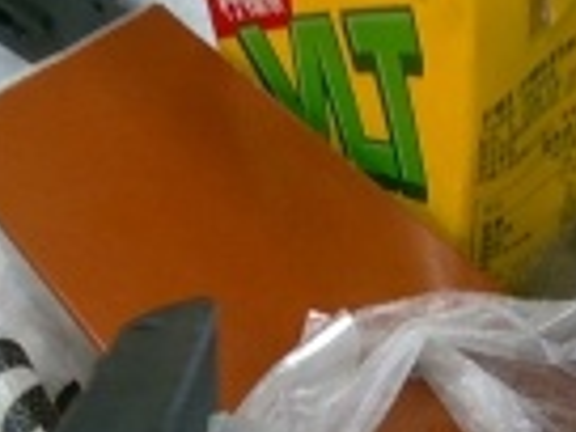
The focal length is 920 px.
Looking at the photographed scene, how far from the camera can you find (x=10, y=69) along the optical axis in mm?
255

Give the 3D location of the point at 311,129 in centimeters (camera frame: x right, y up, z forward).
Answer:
(0.4, 1.4, 15.4)

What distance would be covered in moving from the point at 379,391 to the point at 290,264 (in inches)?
1.50

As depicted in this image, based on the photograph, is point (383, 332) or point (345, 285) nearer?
point (383, 332)

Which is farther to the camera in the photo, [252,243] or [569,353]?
[252,243]

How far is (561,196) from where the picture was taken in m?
0.140

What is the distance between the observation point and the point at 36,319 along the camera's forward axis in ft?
0.452

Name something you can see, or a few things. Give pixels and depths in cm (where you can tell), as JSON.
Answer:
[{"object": "bag", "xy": [438, 366], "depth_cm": 9.7}, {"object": "brown box", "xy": [290, 319]}]

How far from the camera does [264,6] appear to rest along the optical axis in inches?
5.68

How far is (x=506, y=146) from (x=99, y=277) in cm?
5.9

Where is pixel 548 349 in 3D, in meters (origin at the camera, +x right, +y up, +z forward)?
(0.029, -0.015, 0.099)

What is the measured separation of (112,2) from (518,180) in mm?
118

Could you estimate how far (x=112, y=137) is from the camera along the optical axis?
152mm

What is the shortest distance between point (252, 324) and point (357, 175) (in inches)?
1.24

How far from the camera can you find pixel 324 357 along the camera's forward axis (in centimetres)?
9.8

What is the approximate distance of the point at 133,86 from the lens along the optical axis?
0.523 ft

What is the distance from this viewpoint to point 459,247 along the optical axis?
136mm
